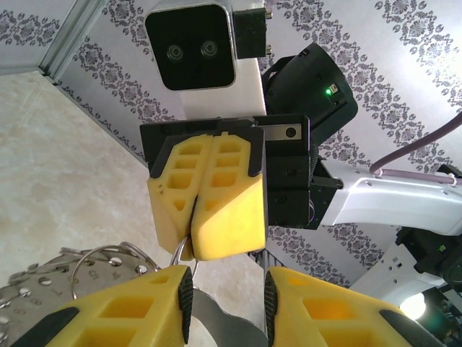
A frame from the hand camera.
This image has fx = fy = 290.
the point at x=358, y=57 distance to camera:
60.5 centimetres.
depth of the point at x=88, y=133:
59.1 centimetres.
the point at x=155, y=246 to the point at x=88, y=133 straight line:
28.1 centimetres.
camera depth of the point at x=424, y=210:
30.1 centimetres.
the point at x=155, y=20 z-depth:
13.7 centimetres.
